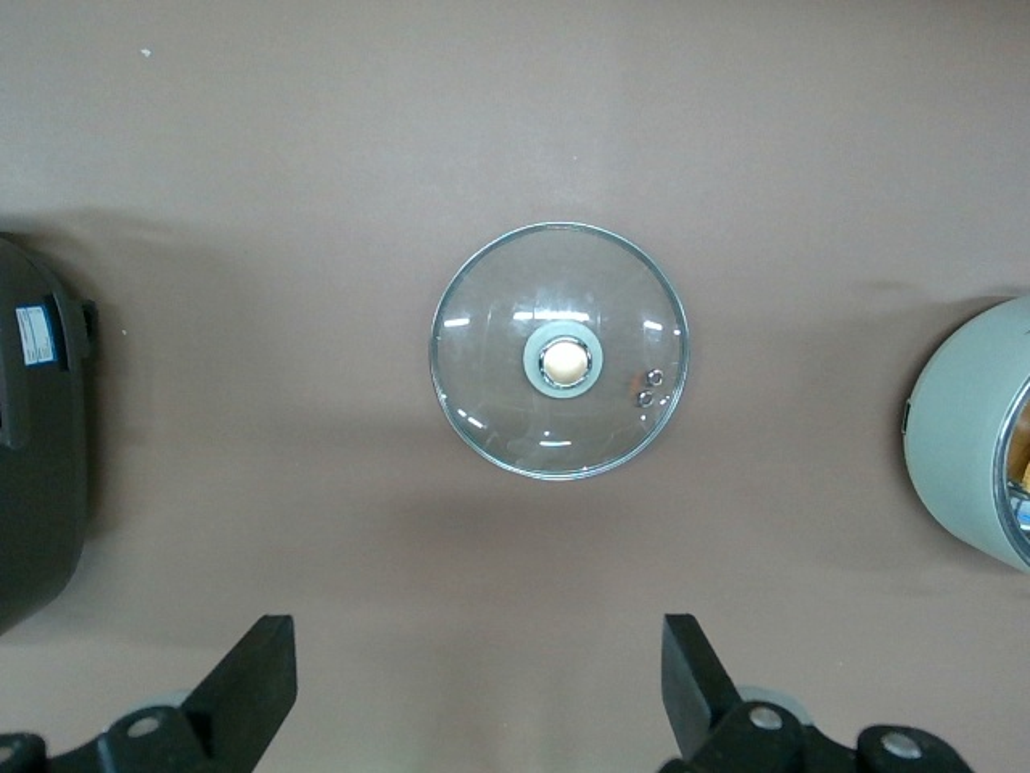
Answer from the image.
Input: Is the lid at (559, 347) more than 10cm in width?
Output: Yes.
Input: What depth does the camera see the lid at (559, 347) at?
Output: 53.8cm.
